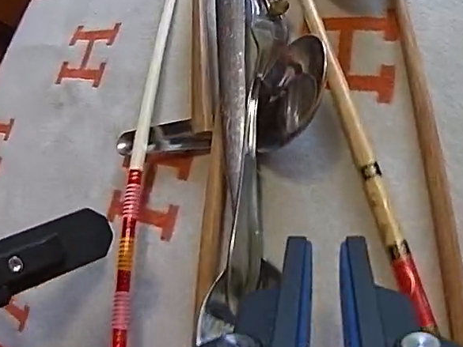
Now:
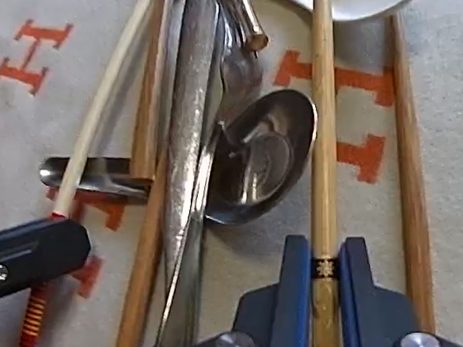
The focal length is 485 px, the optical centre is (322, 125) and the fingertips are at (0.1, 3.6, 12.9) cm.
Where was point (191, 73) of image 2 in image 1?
[230, 40]
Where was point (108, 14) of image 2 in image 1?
[150, 8]
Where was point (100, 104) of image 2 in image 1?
[153, 83]
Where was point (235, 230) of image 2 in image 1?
[284, 157]
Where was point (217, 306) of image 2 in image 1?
[275, 223]
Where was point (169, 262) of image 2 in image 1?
[233, 196]
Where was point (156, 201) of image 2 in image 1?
[217, 148]
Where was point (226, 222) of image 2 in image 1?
[276, 151]
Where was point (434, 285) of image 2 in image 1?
[448, 174]
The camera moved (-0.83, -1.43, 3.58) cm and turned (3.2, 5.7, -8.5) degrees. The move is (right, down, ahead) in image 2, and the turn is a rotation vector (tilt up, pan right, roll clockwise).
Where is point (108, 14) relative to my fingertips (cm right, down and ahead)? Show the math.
Match in image 1: (150, 8)
Lens distortion: too large to triangulate
Depth ≈ 22.6 cm
Right of the camera ≈ -10.9 cm
Down from the camera ≈ -5.7 cm
Offset = (right, down, depth) − fingertips = (-10.9, -5.7, 22.6) − (0.1, 3.6, 12.9) = (-11.0, -9.3, 9.7) cm
Between the fingers? no
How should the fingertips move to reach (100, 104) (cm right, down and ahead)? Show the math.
Match in image 1: (153, 83)
Lens distortion: too large to triangulate
Depth ≈ 18.3 cm
Right of the camera ≈ -9.1 cm
Down from the camera ≈ -0.9 cm
Offset = (right, down, depth) − fingertips = (-9.1, -0.9, 18.3) − (0.1, 3.6, 12.9) = (-9.2, -4.5, 5.4) cm
Between the fingers? no
